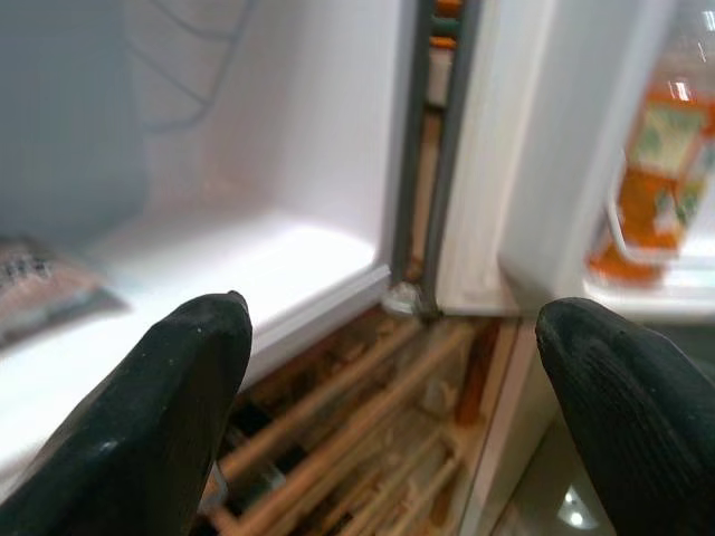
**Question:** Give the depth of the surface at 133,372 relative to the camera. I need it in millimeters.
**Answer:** 64 millimeters.

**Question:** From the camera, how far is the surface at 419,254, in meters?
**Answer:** 0.320 meters.

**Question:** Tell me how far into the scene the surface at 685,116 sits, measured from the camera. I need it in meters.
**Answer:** 0.201 meters.

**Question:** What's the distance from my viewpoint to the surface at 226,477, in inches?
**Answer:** 9.4 inches.

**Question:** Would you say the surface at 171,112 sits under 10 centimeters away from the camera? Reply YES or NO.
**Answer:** NO.

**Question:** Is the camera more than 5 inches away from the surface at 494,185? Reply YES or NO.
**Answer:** YES.

